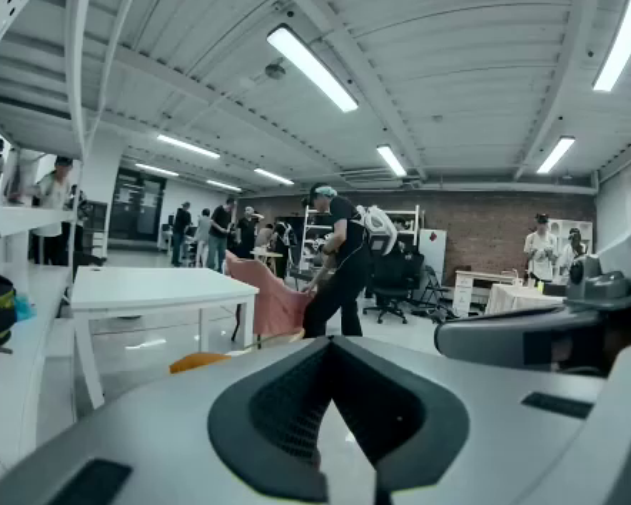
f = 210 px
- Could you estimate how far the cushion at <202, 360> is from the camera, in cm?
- 72.3 centimetres.
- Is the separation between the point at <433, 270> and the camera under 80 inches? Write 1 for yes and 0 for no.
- 0
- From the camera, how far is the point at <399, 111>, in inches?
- 94.8 inches.
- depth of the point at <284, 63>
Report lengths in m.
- 1.803 metres.
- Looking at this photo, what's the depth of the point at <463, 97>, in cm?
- 182.1 centimetres.
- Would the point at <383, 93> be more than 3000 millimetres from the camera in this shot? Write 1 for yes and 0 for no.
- 0
